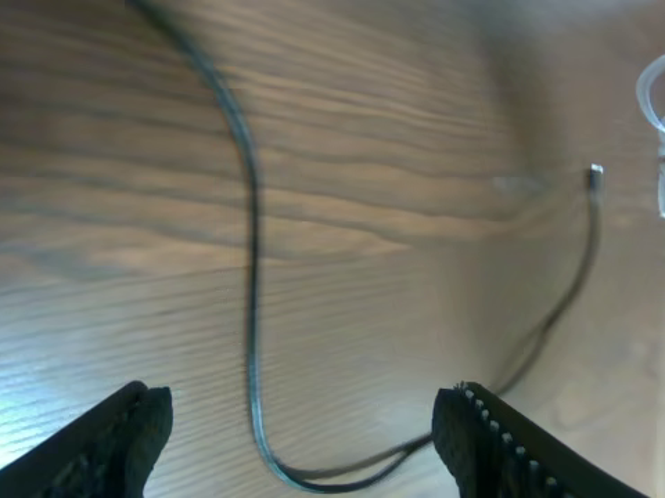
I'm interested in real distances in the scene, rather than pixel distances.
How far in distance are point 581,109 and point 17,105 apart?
0.479m

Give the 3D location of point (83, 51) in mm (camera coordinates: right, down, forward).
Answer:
(-90, -72, 157)

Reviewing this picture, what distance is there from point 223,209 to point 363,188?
0.091 meters

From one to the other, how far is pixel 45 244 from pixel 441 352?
0.259m

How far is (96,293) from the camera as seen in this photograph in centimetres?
16.6

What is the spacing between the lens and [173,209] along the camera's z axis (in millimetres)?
185

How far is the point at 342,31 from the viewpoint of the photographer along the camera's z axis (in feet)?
0.787

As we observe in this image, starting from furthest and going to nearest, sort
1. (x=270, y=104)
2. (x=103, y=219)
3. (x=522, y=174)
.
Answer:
1. (x=522, y=174)
2. (x=270, y=104)
3. (x=103, y=219)

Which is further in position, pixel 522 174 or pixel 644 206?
pixel 644 206

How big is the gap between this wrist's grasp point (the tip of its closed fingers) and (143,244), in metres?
0.113

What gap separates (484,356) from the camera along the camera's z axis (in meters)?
0.366

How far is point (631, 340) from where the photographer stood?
62.6 centimetres

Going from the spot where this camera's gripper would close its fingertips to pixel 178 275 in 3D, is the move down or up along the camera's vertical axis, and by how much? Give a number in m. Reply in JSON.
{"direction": "up", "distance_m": 0.022}

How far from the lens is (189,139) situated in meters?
0.187

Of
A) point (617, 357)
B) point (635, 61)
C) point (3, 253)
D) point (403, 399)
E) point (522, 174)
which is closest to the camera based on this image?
point (3, 253)

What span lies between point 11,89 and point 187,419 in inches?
5.77

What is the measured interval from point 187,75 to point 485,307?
280mm

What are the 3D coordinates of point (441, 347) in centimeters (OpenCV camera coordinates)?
(7.7, 7.0, 32.4)

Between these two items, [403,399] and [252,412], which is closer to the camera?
[252,412]

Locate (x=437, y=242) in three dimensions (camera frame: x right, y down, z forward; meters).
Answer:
(0.070, -0.004, 0.311)

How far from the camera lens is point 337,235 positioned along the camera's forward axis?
0.248 m

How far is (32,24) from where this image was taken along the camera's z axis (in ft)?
0.478

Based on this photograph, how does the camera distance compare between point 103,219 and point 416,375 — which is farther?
point 416,375

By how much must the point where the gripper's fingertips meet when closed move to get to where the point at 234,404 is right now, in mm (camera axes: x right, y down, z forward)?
(-40, 40, 117)

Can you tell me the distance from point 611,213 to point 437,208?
13.45 inches

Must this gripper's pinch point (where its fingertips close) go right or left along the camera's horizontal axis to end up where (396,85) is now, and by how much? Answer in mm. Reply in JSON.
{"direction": "right", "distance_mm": 45}

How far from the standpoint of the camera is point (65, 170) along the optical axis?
0.511ft
